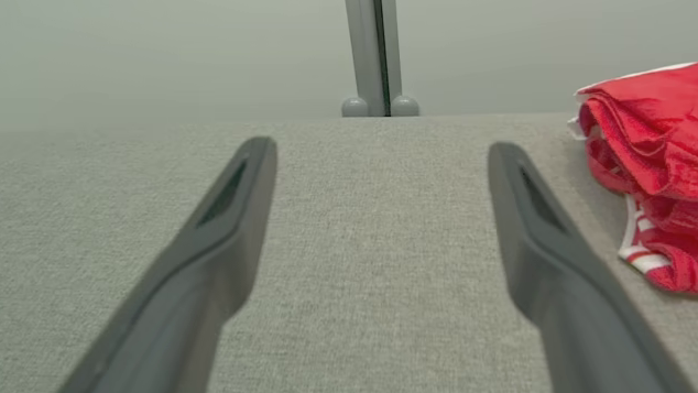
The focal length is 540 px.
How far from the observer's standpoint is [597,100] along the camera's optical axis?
0.304 meters

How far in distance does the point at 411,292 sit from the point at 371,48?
0.504 meters

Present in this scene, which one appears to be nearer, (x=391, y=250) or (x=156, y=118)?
(x=391, y=250)

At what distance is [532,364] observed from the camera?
23.9 centimetres

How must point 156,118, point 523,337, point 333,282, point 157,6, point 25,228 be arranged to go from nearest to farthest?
point 523,337 → point 333,282 → point 25,228 → point 157,6 → point 156,118

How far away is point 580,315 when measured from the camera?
0.236 ft

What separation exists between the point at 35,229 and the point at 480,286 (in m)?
0.287

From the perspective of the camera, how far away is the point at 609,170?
324 mm

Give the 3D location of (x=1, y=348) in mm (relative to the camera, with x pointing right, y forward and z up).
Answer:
(-172, 288, -74)

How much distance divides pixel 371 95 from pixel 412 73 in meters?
0.070

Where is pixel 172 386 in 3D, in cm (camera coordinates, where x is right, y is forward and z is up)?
(-2.0, 6.7, -2.2)

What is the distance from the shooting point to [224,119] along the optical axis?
82.3 centimetres

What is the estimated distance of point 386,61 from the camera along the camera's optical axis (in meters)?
0.731

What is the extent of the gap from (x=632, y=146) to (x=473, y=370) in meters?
0.138

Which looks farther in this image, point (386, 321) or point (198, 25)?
point (198, 25)

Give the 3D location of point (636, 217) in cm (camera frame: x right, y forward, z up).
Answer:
(15.8, 28.8, -1.2)

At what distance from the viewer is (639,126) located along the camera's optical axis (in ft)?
0.899

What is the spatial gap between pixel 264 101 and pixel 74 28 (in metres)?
0.294

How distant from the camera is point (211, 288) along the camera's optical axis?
0.264 ft

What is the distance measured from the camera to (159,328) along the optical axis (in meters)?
0.071

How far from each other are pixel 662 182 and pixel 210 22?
637 millimetres

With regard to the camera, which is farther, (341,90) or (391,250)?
(341,90)

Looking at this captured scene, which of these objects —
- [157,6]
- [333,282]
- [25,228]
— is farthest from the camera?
[157,6]
